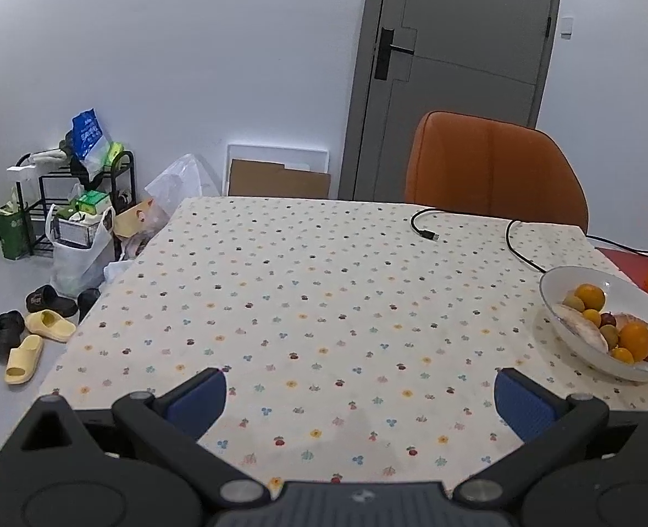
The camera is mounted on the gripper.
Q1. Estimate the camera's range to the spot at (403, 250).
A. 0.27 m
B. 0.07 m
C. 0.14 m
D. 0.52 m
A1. D. 0.52 m

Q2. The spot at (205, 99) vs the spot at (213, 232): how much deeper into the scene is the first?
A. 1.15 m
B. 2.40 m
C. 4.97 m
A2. A. 1.15 m

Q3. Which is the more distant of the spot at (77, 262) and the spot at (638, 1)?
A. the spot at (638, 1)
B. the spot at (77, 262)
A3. B. the spot at (77, 262)

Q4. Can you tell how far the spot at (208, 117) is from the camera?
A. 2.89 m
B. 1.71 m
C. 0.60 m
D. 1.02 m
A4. B. 1.71 m

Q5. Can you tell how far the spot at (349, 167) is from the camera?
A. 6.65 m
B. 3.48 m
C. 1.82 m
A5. C. 1.82 m

